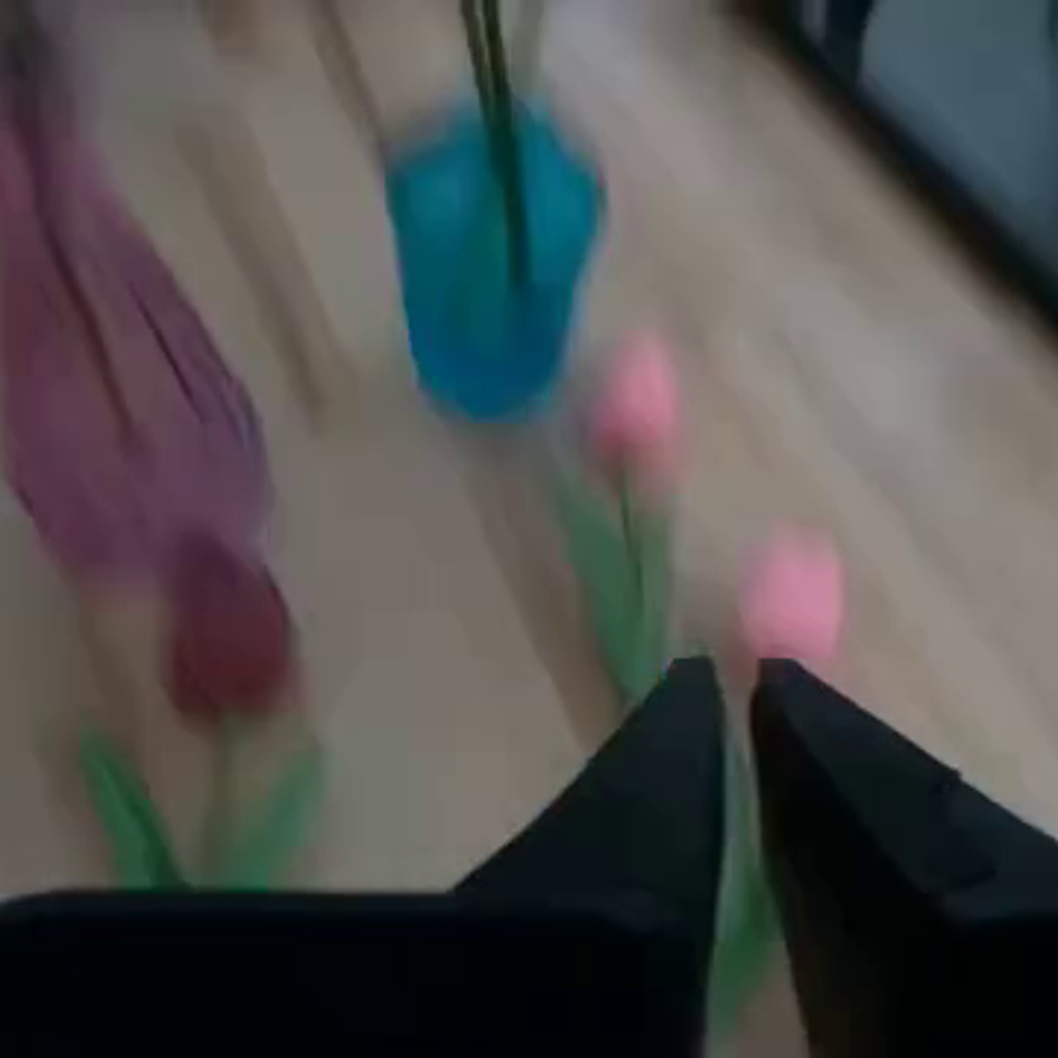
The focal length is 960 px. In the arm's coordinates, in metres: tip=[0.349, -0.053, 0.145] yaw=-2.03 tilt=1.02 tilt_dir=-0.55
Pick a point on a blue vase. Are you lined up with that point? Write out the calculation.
Blue vase: at (492, 248)
Spot straight below the gripper: (602, 991)
Gap right in the image ~ -0.046 m
Gap up in the image ~ 0.184 m
Image right, in the arm's axes = (cos(yaw), sin(yaw)) = (cos(-2.03), sin(-2.03)) = (-0.443, -0.896)
Image up, in the arm's axes = (-sin(yaw), cos(yaw)) = (0.896, -0.443)
Move = gap right * image right + gap up * image up = -0.046 * (-0.443, -0.896) + 0.184 * (0.896, -0.443) = (0.185, -0.040) m
Goal = tip + move = (0.349, -0.053) + (0.185, -0.040) = (0.534, -0.093) m
Distance to move = sqrt(0.185**2 + (-0.040)**2) = 0.189 m
Lined up (within 0.02 m)? 0.189 >= 0.02, so no
